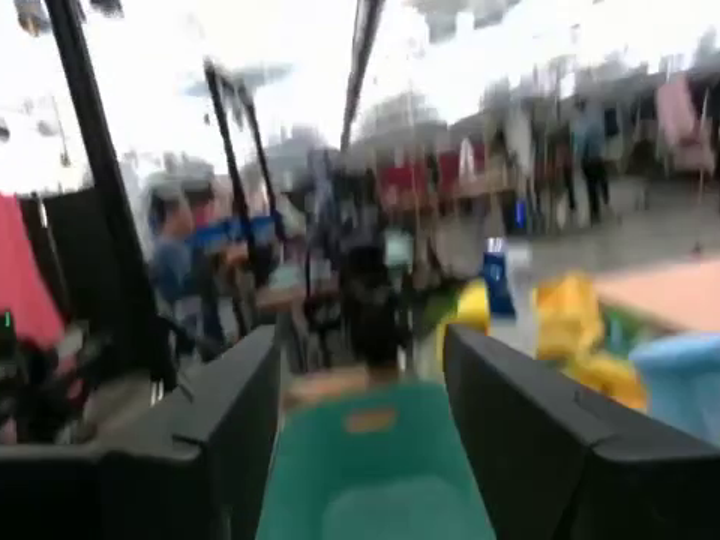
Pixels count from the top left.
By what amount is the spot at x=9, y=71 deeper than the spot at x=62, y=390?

Approx. 214 cm

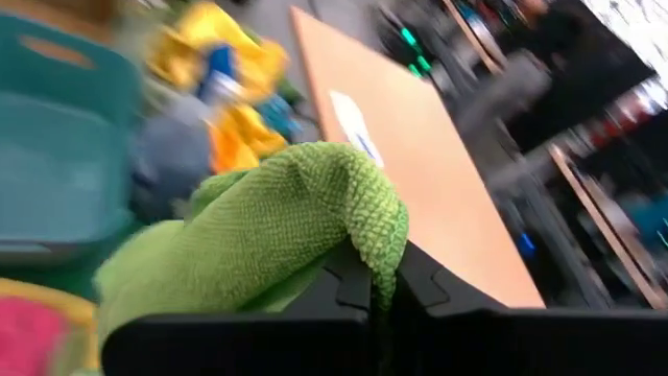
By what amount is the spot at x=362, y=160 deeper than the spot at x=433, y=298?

Approx. 3 cm

